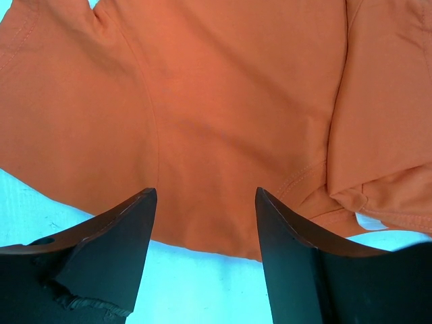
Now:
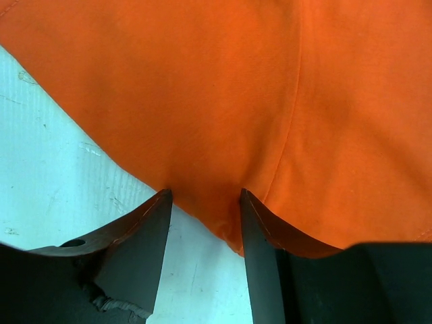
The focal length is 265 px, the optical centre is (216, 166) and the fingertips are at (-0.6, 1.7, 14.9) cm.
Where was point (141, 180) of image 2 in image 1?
[68, 204]
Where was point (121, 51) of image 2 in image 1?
[38, 123]
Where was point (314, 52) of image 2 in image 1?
[159, 95]
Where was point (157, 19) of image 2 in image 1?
[57, 99]
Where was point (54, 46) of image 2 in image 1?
out of view
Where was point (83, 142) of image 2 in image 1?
[22, 189]
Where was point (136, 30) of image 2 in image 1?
[44, 109]
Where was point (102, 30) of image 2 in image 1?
[21, 114]
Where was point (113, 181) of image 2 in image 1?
[49, 211]
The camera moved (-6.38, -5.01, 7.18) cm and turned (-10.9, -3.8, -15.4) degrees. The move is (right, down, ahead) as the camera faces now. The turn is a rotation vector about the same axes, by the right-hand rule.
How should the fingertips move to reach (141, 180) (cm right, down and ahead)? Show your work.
Match in image 1: (68, 204)
Lens distortion: small
With the camera's turn undone = (68, 204) rotated by (10.9, 3.8, 15.4) degrees = (92, 116)
Parallax in y = 116 − 180 = -64 px
Pixels from centre = 116 − 166 = -50 px
Depth = (focal length × move down − pixels from centre × move ahead) ÷ parallax = (265 × (-5.01) − (-50) × 7.18) ÷ (-64) = (-1327.65 − (-359)) ÷ (-64) = -968.65 ÷ (-64) = 15.1 cm
Right of the camera = (x − centre x) × depth ÷ focal length = (141 − 216) × 15.1 ÷ 265 = -4.3 cm
Down from the camera = (y − centre y) × depth ÷ focal length = (180 − 166) × 15.1 ÷ 265 = 0.8 cm
From the fingertips = (right, down, depth) − fingertips = (-4.3, 0.8, 15.1) − (-0.6, 1.7, 14.9) = (-3.7, -0.9, 0.2) cm
If I closed now, would that point be between the fingertips? maybe
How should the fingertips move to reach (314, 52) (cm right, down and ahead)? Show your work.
Match in image 1: (159, 95)
Lens distortion: small
With the camera's turn undone = (159, 95) rotated by (10.9, 3.8, 15.4) degrees = (203, 27)
Parallax in x = 203 − 314 = -111 px
Pixels from centre = 203 − 216 = -13 px
Depth = (focal length × move right − pixels from centre × move ahead) ÷ parallax = (265 × (-6.38) − (-13) × 7.18) ÷ (-111) = (-1690.7 − (-93.34)) ÷ (-111) = -1597.36 ÷ (-111) = 14.4 cm
Right of the camera = (x − centre x) × depth ÷ focal length = (314 − 216) × 14.4 ÷ 265 = 5.3 cm
Down from the camera = (y − centre y) × depth ÷ focal length = (52 − 166) × 14.4 ÷ 265 = -6.2 cm
From the fingertips = (right, down, depth) − fingertips = (5.3, -6.2, 14.4) − (-0.6, 1.7, 14.9) = (5.9, -7.9, -0.5) cm
If I closed now, would that point be between the fingertips? no
